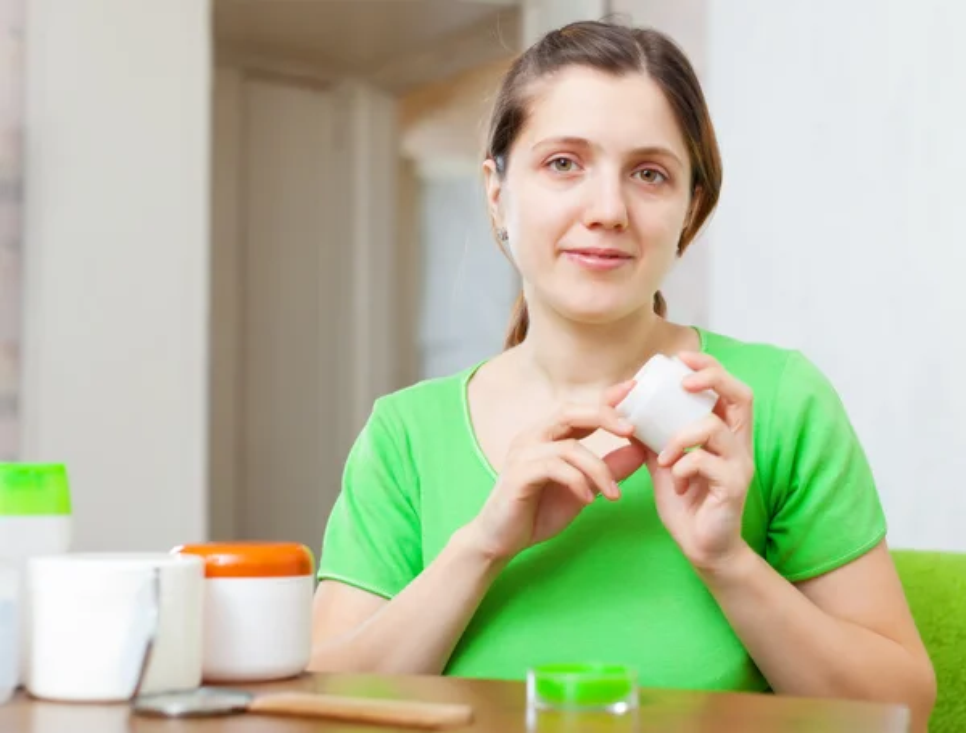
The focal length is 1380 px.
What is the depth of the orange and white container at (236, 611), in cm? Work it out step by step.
Edges: (171, 552), (311, 552)
Real size ≈ 8.3 cm
Apparent size = 311 - 171 = 140 px
Depth = focal length · real size / apparent size = 1380 · 8.3 / 140 = 81.8 cm
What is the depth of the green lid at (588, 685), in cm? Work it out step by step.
Edges: (526, 685), (636, 685)
Real size ≈ 5.4 cm
Apparent size = 636 - 526 = 110 px
Depth = focal length · real size / apparent size = 1380 · 5.4 / 110 = 67.7 cm
